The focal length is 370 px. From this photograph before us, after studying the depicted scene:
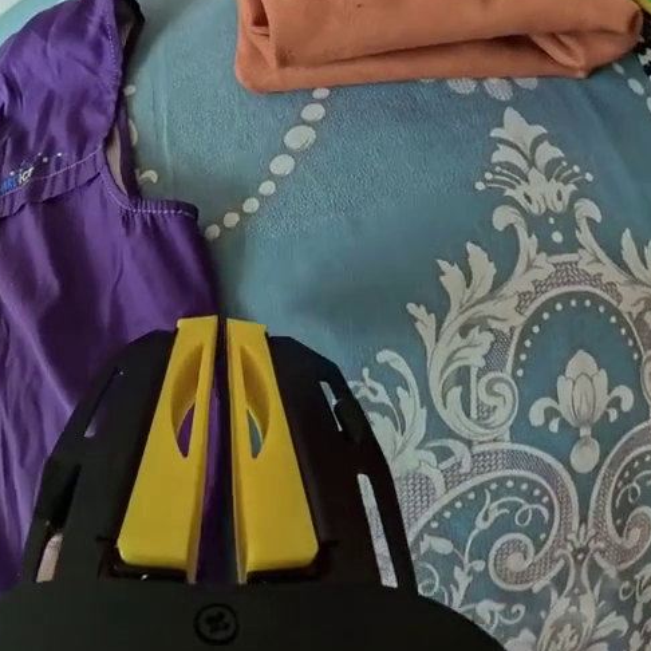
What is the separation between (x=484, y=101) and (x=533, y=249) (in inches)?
4.42

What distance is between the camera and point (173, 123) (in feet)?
0.912

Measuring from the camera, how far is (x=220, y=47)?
0.919 feet

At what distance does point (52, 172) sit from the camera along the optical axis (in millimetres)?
286

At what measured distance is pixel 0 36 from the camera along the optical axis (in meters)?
0.365

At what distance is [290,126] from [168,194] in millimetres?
110

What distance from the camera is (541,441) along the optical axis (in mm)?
206

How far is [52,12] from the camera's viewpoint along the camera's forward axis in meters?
0.252

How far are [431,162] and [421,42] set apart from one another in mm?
78

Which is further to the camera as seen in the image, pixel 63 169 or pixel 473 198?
pixel 63 169

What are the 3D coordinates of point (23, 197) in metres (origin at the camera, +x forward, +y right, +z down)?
(0.283, -0.299, -0.138)

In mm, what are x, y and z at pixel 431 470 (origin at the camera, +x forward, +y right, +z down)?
(213, 66, 84)

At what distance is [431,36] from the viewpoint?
0.623ft

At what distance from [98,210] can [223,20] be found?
0.225 meters

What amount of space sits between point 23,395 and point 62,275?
12.2cm

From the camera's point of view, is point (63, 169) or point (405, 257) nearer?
point (405, 257)

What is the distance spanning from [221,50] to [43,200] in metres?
0.226

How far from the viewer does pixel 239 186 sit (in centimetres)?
25.9

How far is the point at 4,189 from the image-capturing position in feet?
0.954

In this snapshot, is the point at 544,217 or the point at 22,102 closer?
the point at 544,217

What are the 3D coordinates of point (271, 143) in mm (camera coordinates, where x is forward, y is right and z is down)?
(258, -35, -134)
